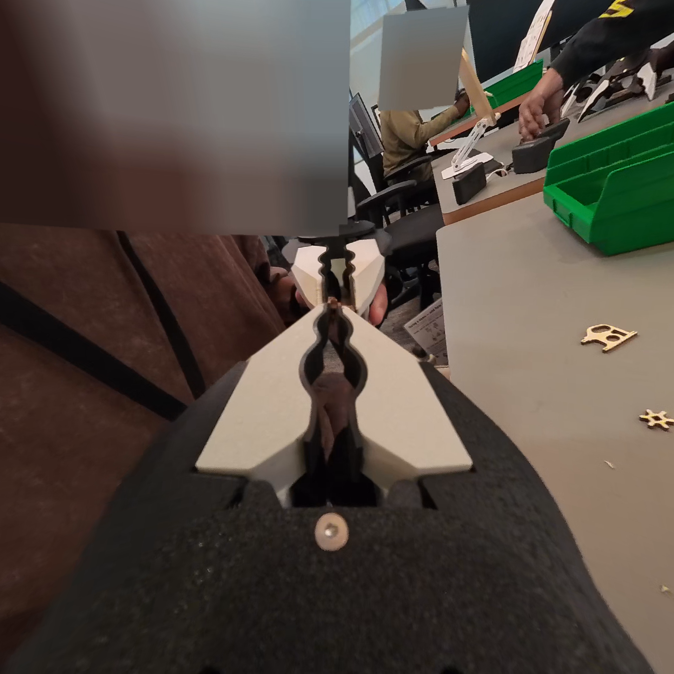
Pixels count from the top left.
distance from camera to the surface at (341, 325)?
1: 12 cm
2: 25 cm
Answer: 1
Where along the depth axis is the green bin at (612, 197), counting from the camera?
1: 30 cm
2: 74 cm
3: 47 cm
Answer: 1
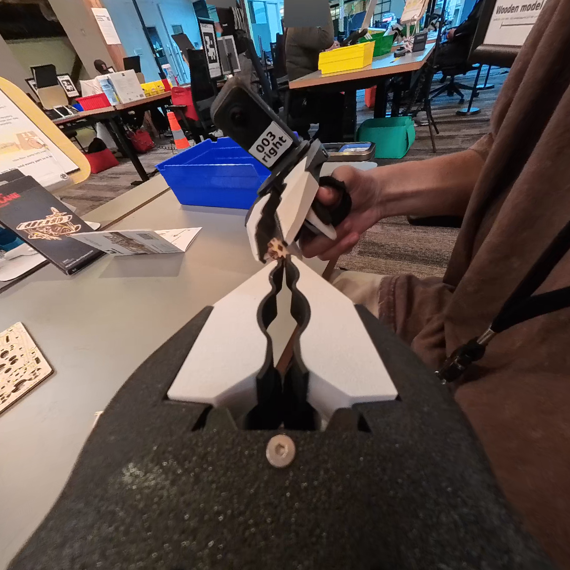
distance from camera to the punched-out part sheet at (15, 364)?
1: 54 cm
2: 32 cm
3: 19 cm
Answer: 2
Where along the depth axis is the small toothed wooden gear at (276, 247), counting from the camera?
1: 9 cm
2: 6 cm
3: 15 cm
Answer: 3
